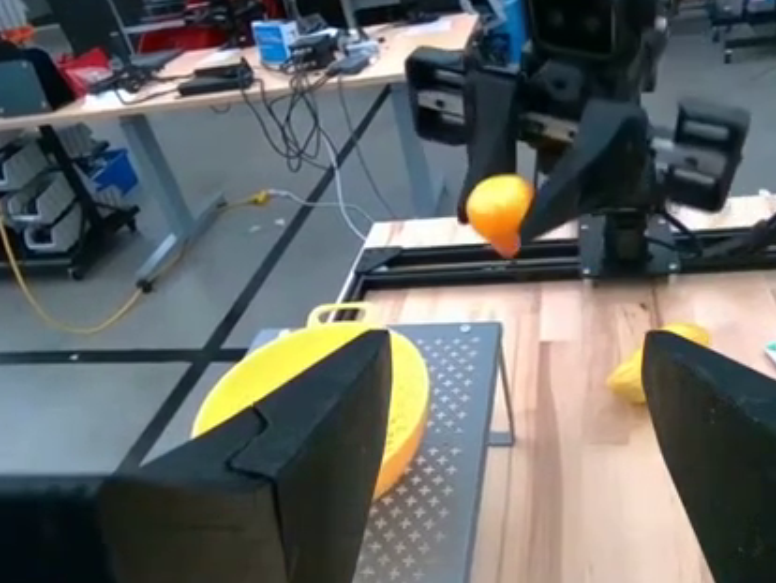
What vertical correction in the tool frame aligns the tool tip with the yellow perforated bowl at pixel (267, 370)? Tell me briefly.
It's 17.0 cm down in the gripper's frame.
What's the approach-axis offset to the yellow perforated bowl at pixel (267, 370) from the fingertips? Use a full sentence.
To be level with the yellow perforated bowl at pixel (267, 370), the gripper must still advance 28.5 cm.
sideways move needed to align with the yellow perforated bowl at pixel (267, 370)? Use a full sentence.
To be in line with the yellow perforated bowl at pixel (267, 370), the fingertips should slide 15.5 cm left.
